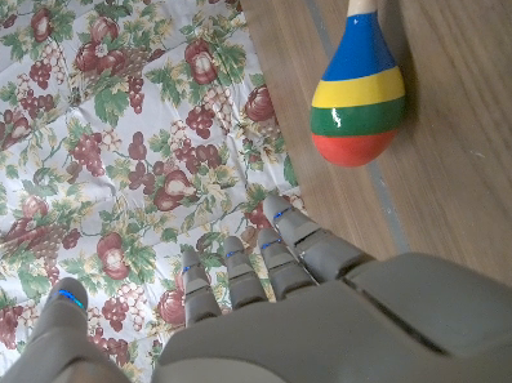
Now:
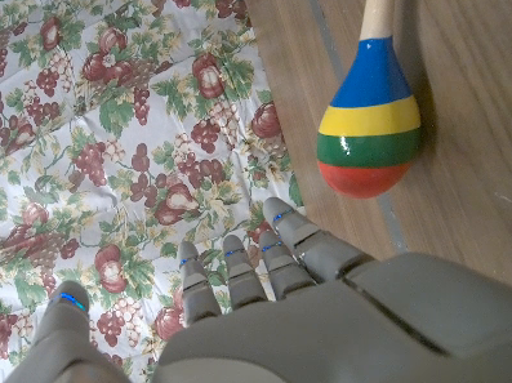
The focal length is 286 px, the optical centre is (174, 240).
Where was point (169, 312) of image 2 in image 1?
[172, 295]
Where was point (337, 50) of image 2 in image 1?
[326, 29]
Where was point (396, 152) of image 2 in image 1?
[383, 120]
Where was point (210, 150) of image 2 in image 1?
[206, 135]
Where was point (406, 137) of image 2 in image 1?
[392, 105]
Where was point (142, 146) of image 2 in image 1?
[138, 134]
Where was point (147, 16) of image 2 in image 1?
[138, 3]
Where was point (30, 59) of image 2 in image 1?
[22, 52]
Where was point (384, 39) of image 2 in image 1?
[370, 14]
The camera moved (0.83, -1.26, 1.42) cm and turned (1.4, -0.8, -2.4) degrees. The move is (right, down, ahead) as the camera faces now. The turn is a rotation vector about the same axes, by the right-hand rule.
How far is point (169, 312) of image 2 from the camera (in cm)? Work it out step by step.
Same point in image 1: (172, 295)
Lens distortion: small, but non-square pixels can throw off triangulation
Depth by eye: about 53.9 cm
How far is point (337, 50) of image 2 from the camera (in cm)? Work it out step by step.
Same point in image 1: (326, 29)
Lens distortion: small, but non-square pixels can throw off triangulation
Depth by eye: about 25.9 cm
